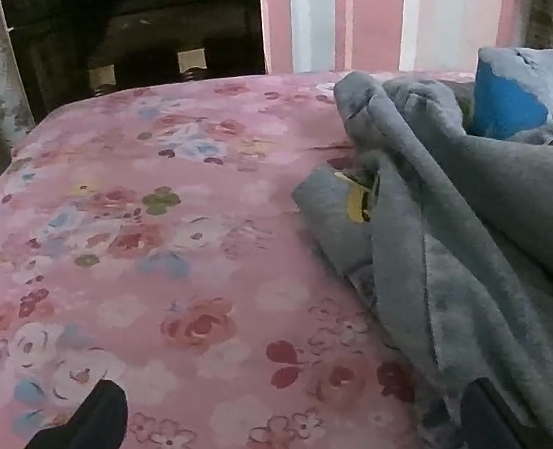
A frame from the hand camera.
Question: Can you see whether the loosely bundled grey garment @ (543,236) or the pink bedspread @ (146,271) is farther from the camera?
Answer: The pink bedspread

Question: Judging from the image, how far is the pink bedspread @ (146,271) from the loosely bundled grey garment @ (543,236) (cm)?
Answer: 20.4 cm

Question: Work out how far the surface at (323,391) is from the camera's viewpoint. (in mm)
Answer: 180 mm

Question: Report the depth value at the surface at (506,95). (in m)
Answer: 0.225 m

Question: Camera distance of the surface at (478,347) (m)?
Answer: 0.137 m

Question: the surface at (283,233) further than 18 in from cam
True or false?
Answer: False

